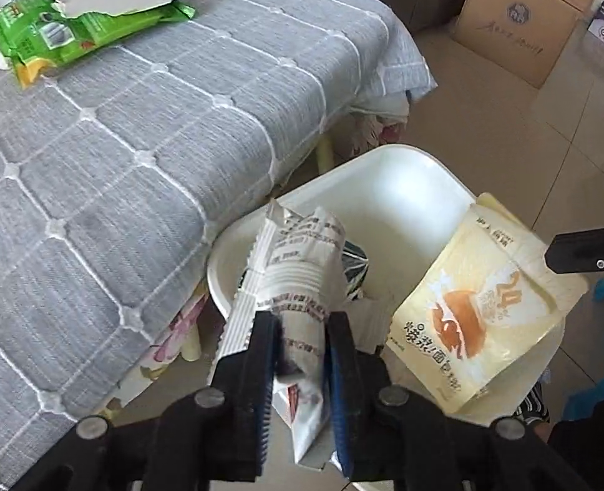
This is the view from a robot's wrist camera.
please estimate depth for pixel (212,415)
72 millimetres.

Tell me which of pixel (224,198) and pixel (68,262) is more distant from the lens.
Pixel (224,198).

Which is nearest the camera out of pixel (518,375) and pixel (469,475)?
Pixel (469,475).

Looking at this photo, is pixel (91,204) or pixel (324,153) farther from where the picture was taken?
Pixel (324,153).

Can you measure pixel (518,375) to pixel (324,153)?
420 millimetres.

